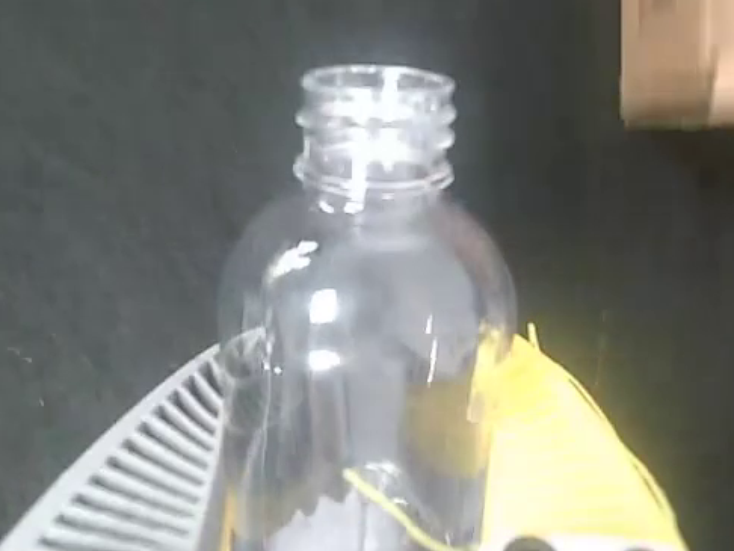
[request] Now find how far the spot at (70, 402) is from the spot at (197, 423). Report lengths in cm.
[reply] 11.4 centimeters
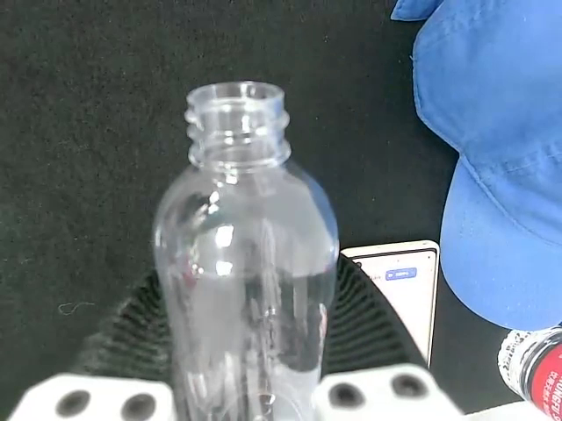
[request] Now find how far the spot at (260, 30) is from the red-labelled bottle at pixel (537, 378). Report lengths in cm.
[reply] 28.9 centimeters
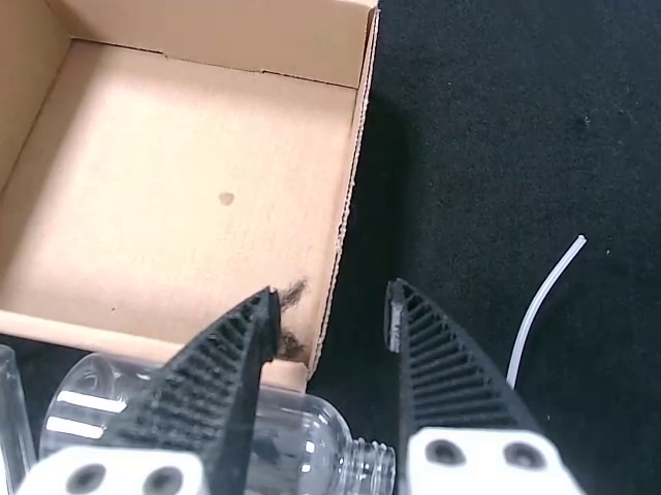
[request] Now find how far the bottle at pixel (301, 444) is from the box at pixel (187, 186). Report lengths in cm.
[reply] 12.0 centimeters
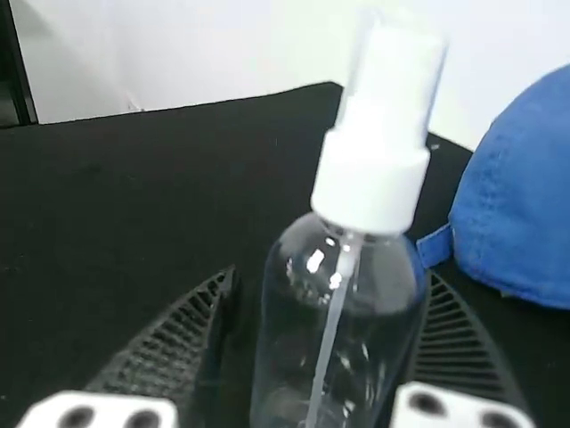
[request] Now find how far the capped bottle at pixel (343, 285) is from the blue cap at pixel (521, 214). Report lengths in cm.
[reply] 13.9 centimeters
